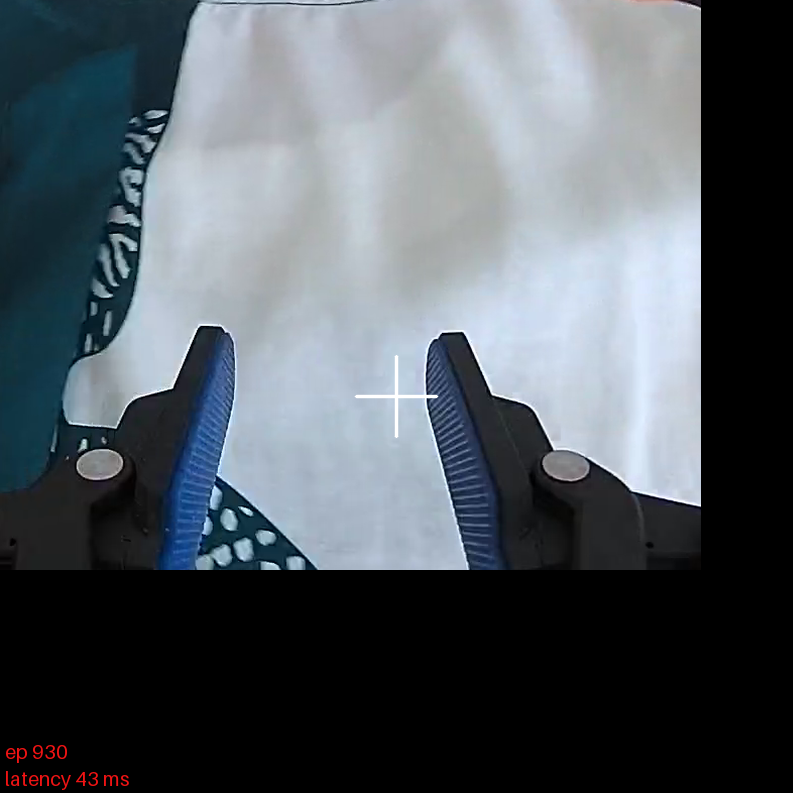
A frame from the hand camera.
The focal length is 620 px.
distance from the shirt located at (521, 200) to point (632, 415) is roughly 67 mm
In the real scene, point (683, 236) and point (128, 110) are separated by 174 mm, point to point.
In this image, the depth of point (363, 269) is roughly 164 mm.
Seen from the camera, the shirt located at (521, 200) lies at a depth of 166 mm.
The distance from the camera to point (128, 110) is 182 mm.
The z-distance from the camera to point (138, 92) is 186 mm.
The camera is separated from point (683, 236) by 162 mm.
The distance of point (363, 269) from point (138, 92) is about 95 mm.
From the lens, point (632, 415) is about 151 mm away.
